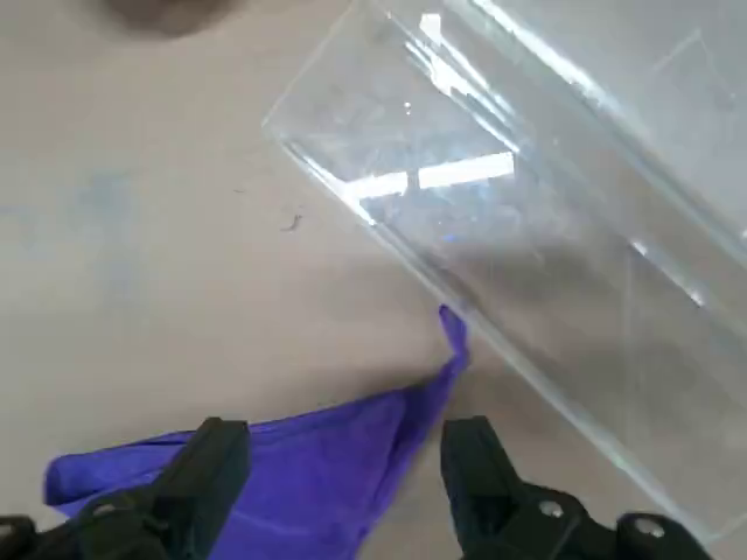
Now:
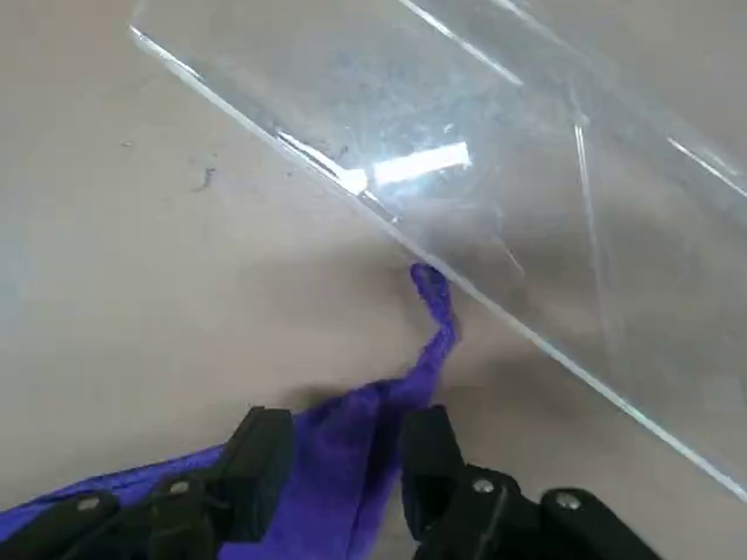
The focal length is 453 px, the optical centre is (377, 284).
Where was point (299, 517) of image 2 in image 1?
[333, 478]
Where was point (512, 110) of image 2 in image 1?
[526, 200]
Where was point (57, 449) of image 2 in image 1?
[159, 405]
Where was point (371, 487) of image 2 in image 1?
[389, 463]
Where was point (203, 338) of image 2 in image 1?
[277, 338]
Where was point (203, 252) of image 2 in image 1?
[285, 275]
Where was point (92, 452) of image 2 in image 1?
[184, 410]
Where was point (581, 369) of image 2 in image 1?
[557, 396]
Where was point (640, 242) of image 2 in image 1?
[611, 308]
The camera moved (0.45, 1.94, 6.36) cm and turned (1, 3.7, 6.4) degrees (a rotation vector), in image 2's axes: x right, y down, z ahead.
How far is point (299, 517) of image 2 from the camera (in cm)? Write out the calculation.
In image 1: (333, 478)
Lens distortion: small
With the camera's turn undone = (333, 478) rotated by (-1, -3.7, -6.4) degrees = (326, 494)
Parallax in x = 326 - 299 = 27 px
Pixels from centre = 326 - 377 = -51 px
Depth = (focal length * move right - pixels from centre * move ahead) / parallax = (453 * 0.45 - (-51) * 6.36) / 27 = (203.85 - (-324.36)) / 27 = 528.21 / 27 = 19.6 cm
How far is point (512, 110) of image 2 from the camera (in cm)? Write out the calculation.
In image 1: (526, 200)
Lens distortion: small
With the camera's turn undone = (526, 200) rotated by (-1, -3.7, -6.4) degrees = (484, 195)
Parallax in y = 195 - 110 = 85 px
Pixels from centre = 195 - 284 = -89 px
Depth = (focal length * move down - pixels from centre * move ahead) / parallax = (453 * 1.94 - (-89) * 6.36) / 85 = (878.82 - (-566.04)) / 85 = 1444.86 / 85 = 17.0 cm
